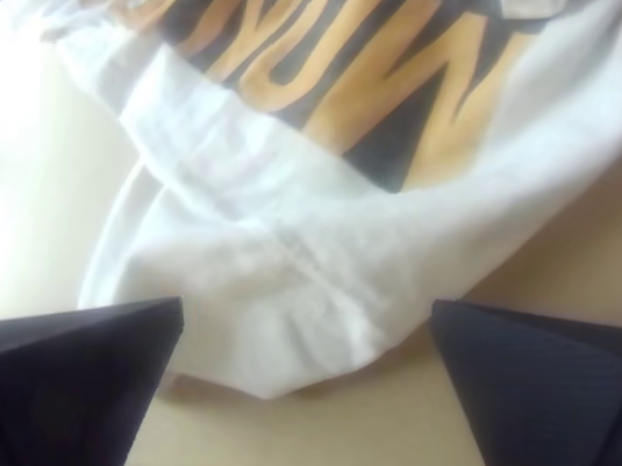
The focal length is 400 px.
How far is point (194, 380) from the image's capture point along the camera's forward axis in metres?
0.198

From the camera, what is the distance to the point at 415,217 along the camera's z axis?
12.1cm

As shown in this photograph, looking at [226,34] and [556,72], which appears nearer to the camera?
[556,72]

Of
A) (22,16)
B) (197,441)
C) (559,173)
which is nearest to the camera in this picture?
(559,173)

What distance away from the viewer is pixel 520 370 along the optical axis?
0.215ft

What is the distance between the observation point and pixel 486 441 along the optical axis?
0.076 metres

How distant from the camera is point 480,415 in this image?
0.260 ft

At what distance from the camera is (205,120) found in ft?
0.576

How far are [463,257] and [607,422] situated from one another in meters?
0.084

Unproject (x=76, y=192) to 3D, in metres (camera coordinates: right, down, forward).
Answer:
(-0.168, -0.027, 0.249)

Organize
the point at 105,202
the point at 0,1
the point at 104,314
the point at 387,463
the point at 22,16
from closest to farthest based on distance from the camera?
1. the point at 104,314
2. the point at 387,463
3. the point at 105,202
4. the point at 22,16
5. the point at 0,1

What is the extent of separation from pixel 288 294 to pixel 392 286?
0.034 m

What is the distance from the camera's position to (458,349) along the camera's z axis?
0.297ft

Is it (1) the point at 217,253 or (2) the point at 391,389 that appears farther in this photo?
(2) the point at 391,389

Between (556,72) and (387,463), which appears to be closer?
(556,72)

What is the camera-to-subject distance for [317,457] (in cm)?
17.2

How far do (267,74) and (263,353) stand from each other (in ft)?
0.475

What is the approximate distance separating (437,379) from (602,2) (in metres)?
0.185

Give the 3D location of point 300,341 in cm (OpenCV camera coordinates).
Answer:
(-0.4, 3.7, 13.2)

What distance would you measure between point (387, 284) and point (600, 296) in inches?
4.20

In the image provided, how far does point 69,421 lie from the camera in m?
0.055

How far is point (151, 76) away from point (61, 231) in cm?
13.0

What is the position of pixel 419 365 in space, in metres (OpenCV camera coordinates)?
(0.047, 0.059, 0.165)
